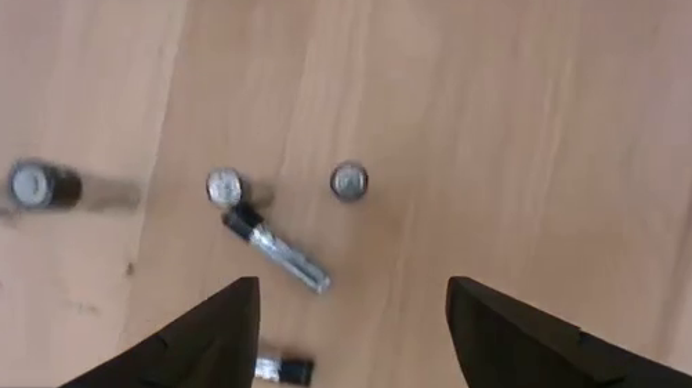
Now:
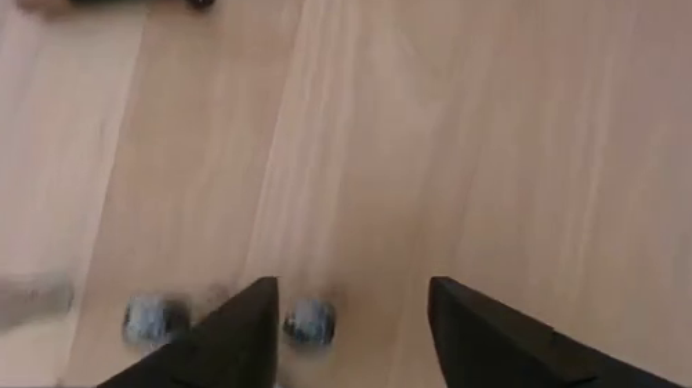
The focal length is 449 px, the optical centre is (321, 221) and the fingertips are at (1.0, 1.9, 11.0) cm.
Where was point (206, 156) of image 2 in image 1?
[248, 76]
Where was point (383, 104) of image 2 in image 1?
[392, 36]
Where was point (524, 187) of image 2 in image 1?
[502, 107]
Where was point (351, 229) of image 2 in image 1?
[368, 140]
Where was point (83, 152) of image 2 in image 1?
[145, 73]
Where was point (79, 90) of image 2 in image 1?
[139, 21]
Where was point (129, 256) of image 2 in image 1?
[186, 159]
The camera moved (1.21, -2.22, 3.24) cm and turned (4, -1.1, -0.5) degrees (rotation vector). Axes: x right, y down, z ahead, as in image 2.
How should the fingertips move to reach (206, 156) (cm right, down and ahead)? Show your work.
Same point in image 1: (248, 76)
Lens distortion: small
Corrected for the turn = (248, 76) rotated by (-4, 1.1, 0.5) degrees = (259, 110)
Parallax in x = 259 - 206 = 53 px
Pixels from centre = 259 - 321 = -62 px
Depth = (focal length * move right - pixels from centre * move ahead) / parallax = (449 * 1.21 - (-62) * 3.24) / 53 = (543.29 - (-200.88)) / 53 = 744.17 / 53 = 14.0 cm
Right of the camera = (x - centre x) * depth / focal length = (206 - 321) * 14.0 / 449 = -3.6 cm
Down from the camera = (y - centre y) * depth / focal length = (156 - 221) * 14.0 / 449 = -2.0 cm
Offset = (right, down, depth) - fingertips = (-3.6, -2.0, 14.0) - (1.0, 1.9, 11.0) = (-4.6, -3.9, 3.0) cm
Would the fingertips close on that exact spot? no
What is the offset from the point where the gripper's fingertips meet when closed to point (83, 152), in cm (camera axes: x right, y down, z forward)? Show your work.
Same point in image 1: (145, 73)
Lens distortion: small
Corrected for the turn = (145, 73) rotated by (-4, 1.1, 0.5) degrees = (159, 107)
Parallax in x = 159 - 83 = 76 px
Pixels from centre = 159 - 321 = -162 px
Depth = (focal length * move right - pixels from centre * move ahead) / parallax = (449 * 1.21 - (-162) * 3.24) / 76 = (543.29 - (-524.88)) / 76 = 1068.17 / 76 = 14.1 cm
Right of the camera = (x - centre x) * depth / focal length = (83 - 321) * 14.1 / 449 = -7.5 cm
Down from the camera = (y - centre y) * depth / focal length = (152 - 221) * 14.1 / 449 = -2.2 cm
Offset = (right, down, depth) - fingertips = (-7.5, -2.2, 14.1) - (1.0, 1.9, 11.0) = (-8.5, -4.1, 3.1) cm
Would the fingertips close on that exact spot? no
